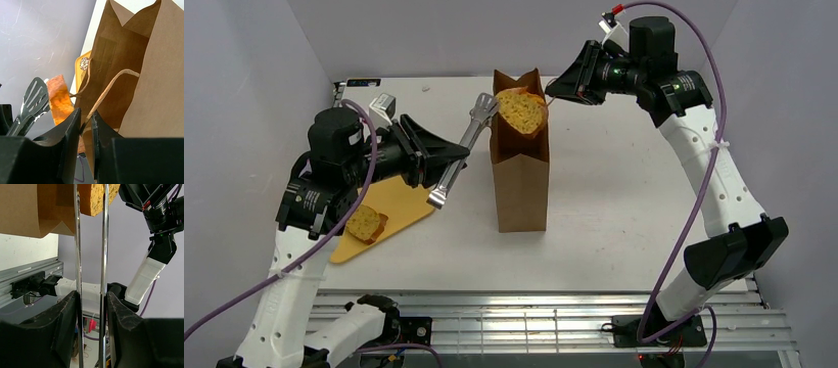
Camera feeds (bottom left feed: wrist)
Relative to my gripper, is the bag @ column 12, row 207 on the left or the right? Left
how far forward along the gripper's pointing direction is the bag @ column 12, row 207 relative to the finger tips 10.8 centimeters
